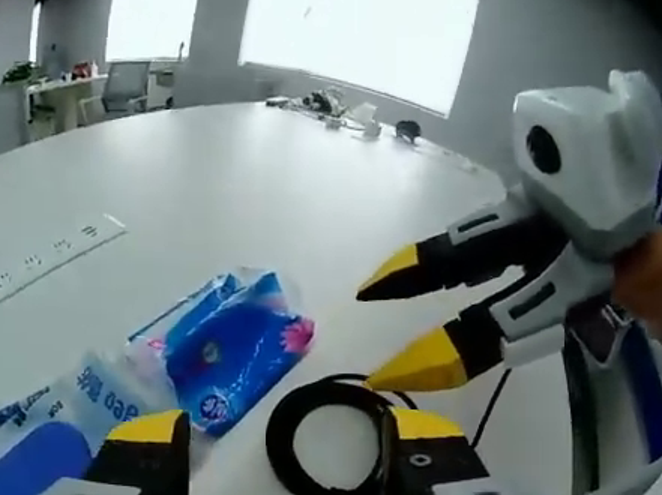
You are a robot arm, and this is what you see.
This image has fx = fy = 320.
Of the surface at (147, 48) and the surface at (36, 237), the one nearer the lens is the surface at (36, 237).
In the real scene, the surface at (530, 350) and the surface at (113, 252) are separated by 36.4 cm, point to point.
Of the surface at (183, 192) and the surface at (430, 447), the camera is closer to the surface at (430, 447).
The distance separating the surface at (430, 447) and the surface at (147, 48) is roughly 391.7 cm.
The surface at (113, 252) appears at a camera distance of 28.2 cm.
The distance from the camera to the surface at (185, 26) comes out to 232.4 cm.
The camera is separated from the surface at (530, 350) by 11.2 cm.
